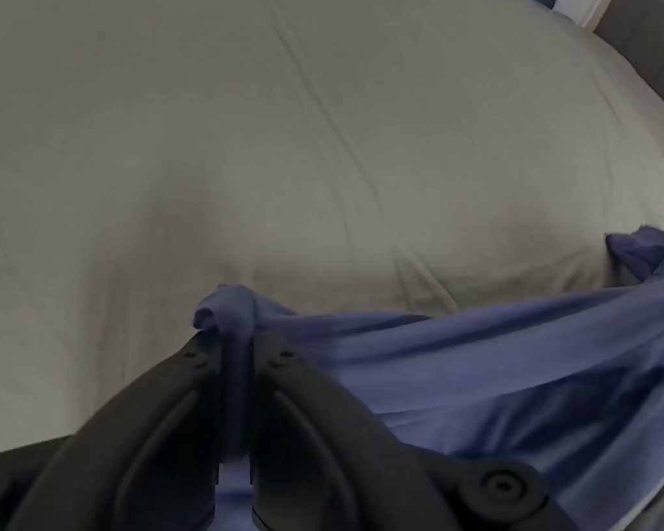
Prompt: What distance is the point at [14, 33] from the camera at, in millimeters? Number only.
Response: 249

Prompt: Range to the point at [258, 199], in millimeters? Number only.
Response: 264

Prompt: Determine whether the point at [172, 398] or the point at [447, 206] is closer to the camera.
Response: point at [172, 398]

Prompt: Find the distance between the point at [283, 420] and the camera. Give it in millimeters. Number only.
Response: 81

